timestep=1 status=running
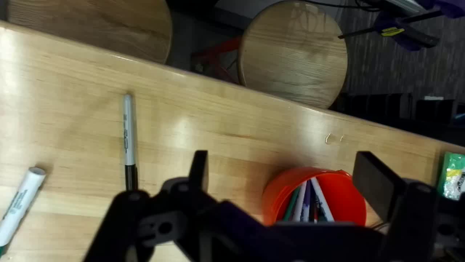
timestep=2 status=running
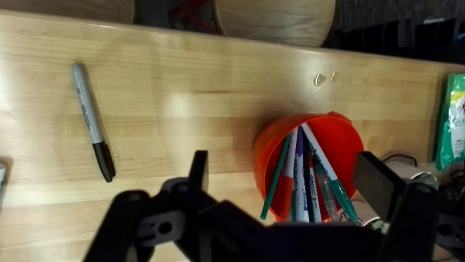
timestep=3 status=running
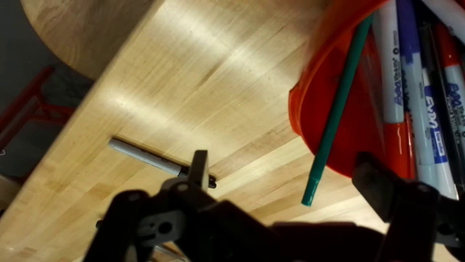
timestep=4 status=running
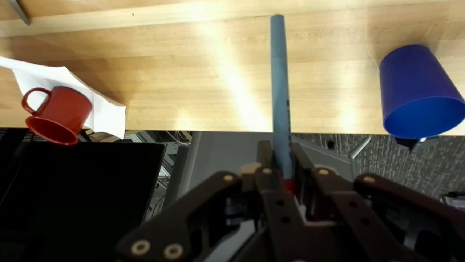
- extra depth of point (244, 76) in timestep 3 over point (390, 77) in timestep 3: 6 cm.
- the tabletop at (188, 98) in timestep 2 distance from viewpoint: 32 cm.
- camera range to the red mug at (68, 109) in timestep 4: 49 cm.
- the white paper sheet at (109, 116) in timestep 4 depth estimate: 56 cm.
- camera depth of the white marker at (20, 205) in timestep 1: 30 cm.
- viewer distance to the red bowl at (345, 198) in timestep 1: 38 cm.
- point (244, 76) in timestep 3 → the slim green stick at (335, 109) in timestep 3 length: 9 cm.
